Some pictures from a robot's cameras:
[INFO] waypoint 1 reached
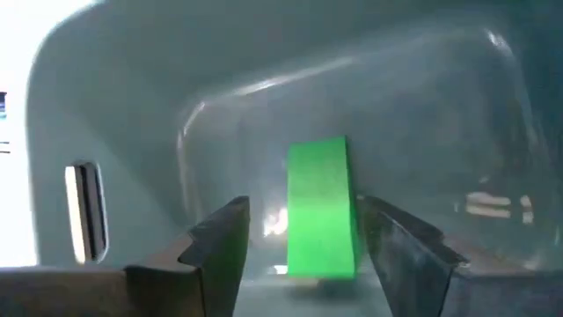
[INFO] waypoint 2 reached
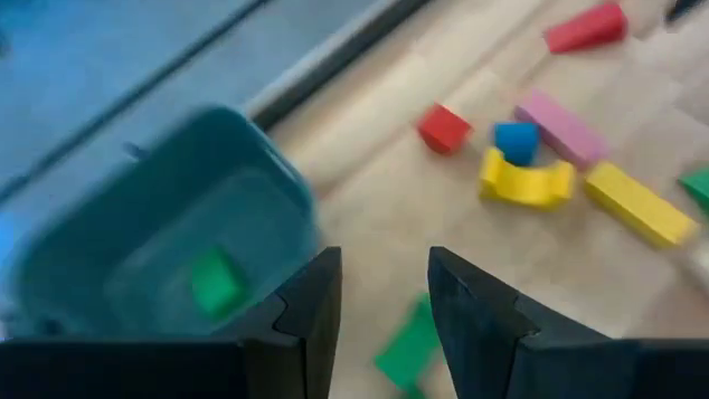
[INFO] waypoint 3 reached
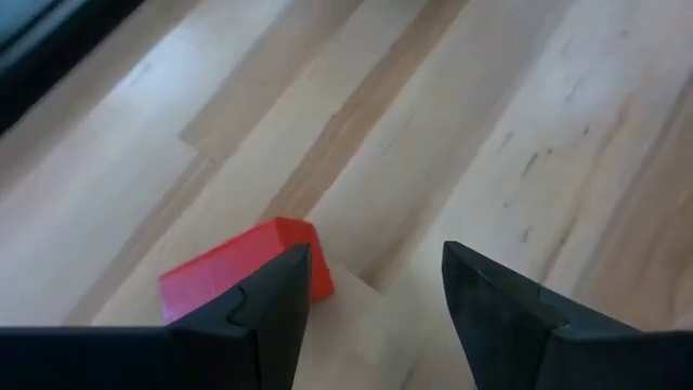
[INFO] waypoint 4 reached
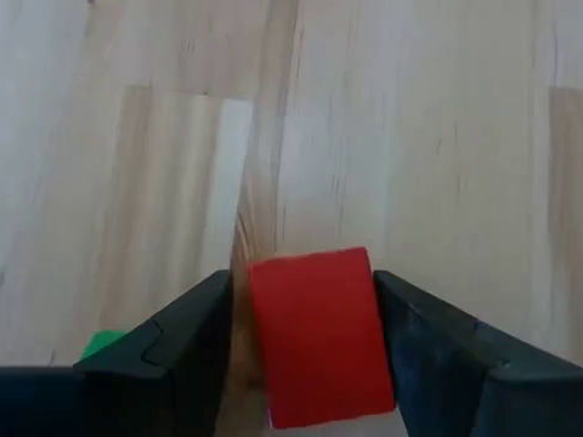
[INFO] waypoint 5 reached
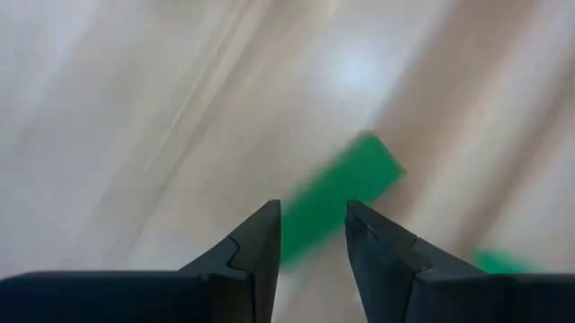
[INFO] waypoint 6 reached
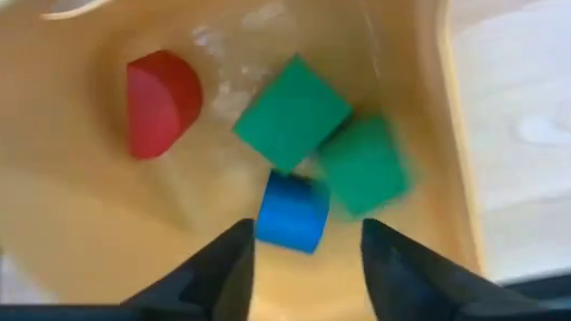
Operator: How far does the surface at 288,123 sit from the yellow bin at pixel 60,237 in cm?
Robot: It's about 9.2 cm.
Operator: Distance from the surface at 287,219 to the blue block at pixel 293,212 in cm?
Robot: roughly 0.4 cm
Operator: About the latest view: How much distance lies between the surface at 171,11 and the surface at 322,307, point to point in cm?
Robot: My estimate is 18.0 cm.
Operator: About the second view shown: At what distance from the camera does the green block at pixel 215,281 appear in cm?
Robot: 29.1 cm from the camera.
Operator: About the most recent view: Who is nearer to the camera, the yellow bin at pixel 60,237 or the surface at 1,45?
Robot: Going with the surface at 1,45.
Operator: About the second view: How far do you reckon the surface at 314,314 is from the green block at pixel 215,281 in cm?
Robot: It's about 25.2 cm.
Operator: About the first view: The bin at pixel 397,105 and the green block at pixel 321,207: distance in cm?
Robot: It comes to 6.0 cm.
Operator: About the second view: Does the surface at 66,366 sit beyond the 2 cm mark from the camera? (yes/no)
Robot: Yes
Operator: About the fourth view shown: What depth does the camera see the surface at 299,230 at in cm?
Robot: The depth is 11.6 cm.
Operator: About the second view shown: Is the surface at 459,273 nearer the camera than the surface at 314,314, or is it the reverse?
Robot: Closer: the surface at 314,314
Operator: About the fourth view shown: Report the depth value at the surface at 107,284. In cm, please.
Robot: Looks like 10.8 cm.
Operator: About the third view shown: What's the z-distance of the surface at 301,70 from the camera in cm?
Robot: I'd estimate 15.5 cm.
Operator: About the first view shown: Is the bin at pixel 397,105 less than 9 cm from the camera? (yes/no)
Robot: No
